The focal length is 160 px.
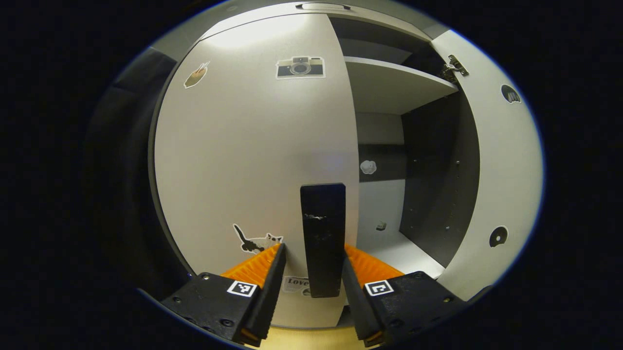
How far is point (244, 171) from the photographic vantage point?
5.16 inches

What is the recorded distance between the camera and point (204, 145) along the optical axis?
0.421 ft

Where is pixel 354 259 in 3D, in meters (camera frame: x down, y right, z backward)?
(0.071, 0.032, -0.099)

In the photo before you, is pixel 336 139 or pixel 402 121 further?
pixel 402 121

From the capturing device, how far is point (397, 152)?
0.407 meters

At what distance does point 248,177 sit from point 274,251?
8.1 centimetres

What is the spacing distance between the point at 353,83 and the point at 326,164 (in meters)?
0.208

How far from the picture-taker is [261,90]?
4.77 inches

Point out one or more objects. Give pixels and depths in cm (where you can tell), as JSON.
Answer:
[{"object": "handle", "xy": [322, 6]}, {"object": "shelf", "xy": [389, 82], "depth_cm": 20.6}]

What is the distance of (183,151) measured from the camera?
0.129 meters

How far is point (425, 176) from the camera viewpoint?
0.318 meters

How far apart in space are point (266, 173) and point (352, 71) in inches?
8.30

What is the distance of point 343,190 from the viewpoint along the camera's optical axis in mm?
96

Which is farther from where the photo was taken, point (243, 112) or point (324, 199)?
point (243, 112)

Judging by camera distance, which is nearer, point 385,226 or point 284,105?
point 284,105

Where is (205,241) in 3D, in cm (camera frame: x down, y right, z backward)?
(9.0, -13.1, -14.2)

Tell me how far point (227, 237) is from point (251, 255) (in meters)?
0.034

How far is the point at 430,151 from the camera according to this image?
0.291 meters
